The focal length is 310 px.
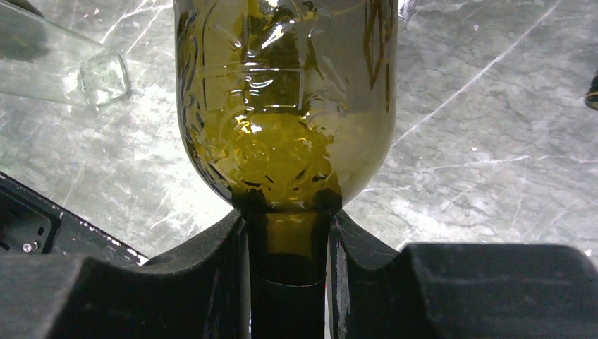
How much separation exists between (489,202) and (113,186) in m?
0.379

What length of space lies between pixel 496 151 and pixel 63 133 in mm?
444

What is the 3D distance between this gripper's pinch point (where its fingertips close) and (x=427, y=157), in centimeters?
18.2

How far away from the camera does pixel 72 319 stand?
1.39 inches

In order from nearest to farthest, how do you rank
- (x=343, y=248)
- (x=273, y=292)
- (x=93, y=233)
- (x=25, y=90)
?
1. (x=343, y=248)
2. (x=273, y=292)
3. (x=25, y=90)
4. (x=93, y=233)

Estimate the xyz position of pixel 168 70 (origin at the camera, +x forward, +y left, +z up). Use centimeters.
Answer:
(31.3, 13.9, 10.0)

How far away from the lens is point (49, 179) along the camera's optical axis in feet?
1.114

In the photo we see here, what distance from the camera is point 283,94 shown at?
0.090 meters

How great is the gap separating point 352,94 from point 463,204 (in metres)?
0.235

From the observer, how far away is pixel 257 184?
0.101 meters

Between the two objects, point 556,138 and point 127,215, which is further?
point 127,215

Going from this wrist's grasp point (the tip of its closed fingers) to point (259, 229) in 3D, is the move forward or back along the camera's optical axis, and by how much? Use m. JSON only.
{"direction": "back", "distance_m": 0.040}

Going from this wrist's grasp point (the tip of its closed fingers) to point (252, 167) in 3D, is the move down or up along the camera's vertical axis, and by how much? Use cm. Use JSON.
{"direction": "up", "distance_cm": 1.9}

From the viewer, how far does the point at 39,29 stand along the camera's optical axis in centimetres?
25.3

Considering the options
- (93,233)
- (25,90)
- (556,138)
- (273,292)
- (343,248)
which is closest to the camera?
(343,248)

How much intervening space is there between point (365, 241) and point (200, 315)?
0.048m

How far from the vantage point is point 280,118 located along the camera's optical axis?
9.2 centimetres

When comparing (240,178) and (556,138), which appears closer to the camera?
(240,178)

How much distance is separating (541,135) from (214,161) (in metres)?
0.295

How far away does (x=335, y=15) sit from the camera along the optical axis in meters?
0.086

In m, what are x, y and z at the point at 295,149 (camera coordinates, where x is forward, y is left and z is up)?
(0.096, 0.003, 0.006)

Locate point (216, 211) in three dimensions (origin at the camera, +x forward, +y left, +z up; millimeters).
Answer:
(314, 90, -45)

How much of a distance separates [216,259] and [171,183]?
0.267 meters

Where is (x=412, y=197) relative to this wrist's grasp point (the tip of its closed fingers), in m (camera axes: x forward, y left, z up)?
(0.137, -0.107, -0.009)

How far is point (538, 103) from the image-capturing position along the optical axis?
26.8 centimetres

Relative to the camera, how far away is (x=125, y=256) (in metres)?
0.330

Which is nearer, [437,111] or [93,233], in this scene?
[437,111]
